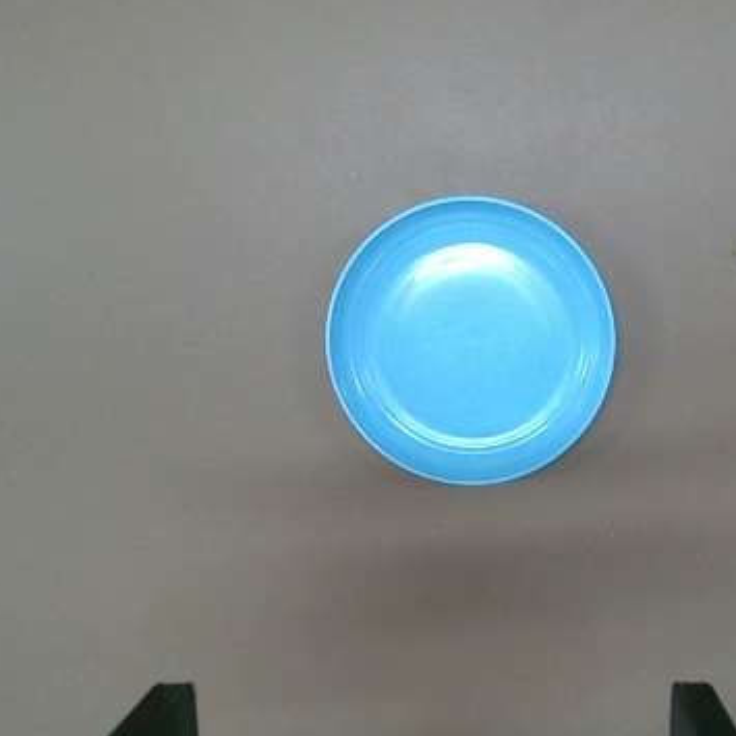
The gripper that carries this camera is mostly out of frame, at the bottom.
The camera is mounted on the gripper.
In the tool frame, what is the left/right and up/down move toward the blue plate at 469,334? left by 3 millimeters / up by 70 millimeters
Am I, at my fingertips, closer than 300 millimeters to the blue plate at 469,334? no
